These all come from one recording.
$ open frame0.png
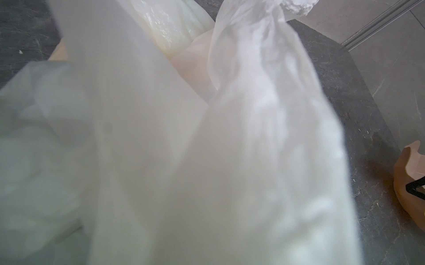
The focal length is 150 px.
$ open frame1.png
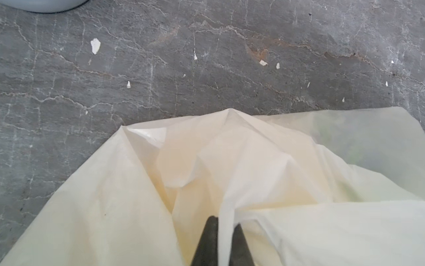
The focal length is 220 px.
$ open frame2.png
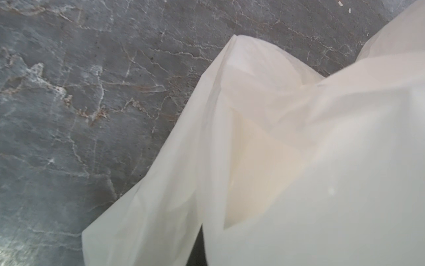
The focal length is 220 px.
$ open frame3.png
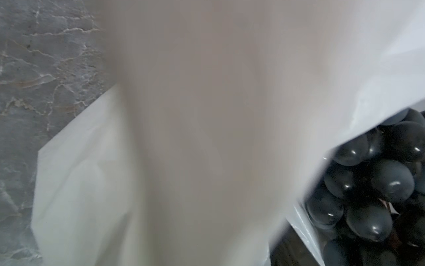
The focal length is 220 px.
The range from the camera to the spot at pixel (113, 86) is 4.8 inches.
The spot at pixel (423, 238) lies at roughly 4.3 inches from the camera.
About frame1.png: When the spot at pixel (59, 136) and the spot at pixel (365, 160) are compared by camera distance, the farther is the spot at pixel (365, 160).
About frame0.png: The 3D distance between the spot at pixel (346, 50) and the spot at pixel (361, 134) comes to 17.1 inches.
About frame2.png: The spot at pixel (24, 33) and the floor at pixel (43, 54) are 0.5 inches apart.
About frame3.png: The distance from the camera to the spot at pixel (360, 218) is 4.4 inches.
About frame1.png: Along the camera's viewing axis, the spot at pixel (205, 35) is 6.7 inches out.
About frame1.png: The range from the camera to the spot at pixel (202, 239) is 3.1 inches.
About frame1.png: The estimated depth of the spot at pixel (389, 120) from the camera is 8.4 inches.
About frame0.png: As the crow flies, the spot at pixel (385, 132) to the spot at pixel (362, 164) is 10.6 inches.
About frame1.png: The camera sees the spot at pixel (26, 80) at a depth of 5.8 inches.
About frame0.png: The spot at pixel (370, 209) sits 12.6 inches from the camera.
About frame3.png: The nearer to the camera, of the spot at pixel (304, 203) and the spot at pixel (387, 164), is the spot at pixel (387, 164).
